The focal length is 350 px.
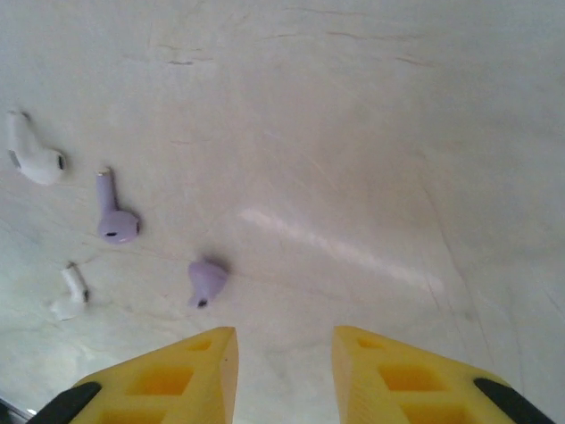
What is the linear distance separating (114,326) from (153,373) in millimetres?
149

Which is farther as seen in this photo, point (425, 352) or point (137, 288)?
point (137, 288)

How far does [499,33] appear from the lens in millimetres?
82

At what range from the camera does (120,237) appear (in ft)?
0.483

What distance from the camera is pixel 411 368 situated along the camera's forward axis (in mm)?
70

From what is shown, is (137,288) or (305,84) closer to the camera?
(305,84)

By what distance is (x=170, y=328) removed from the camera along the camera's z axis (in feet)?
0.586

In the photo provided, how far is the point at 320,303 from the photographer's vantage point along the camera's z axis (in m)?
0.136

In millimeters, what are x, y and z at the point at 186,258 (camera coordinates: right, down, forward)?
(-42, 20, 152)

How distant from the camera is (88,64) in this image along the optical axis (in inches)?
4.98

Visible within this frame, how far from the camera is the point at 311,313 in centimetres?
14.0

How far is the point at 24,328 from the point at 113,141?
0.190 m

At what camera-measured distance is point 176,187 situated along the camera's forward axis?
0.137 meters

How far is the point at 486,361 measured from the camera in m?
0.121

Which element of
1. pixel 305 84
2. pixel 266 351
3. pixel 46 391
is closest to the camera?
pixel 305 84

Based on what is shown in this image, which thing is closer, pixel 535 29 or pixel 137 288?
pixel 535 29

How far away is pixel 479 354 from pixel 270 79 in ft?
0.379

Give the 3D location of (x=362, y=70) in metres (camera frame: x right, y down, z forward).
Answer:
(0.022, -0.039, 0.096)

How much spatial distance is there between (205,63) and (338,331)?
0.089m

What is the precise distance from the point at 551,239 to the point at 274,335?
0.107 meters

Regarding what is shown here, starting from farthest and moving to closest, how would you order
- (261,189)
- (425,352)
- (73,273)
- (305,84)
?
1. (73,273)
2. (261,189)
3. (305,84)
4. (425,352)

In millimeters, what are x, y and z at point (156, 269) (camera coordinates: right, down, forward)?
(-59, 27, 162)

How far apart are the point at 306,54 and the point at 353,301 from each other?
86 mm
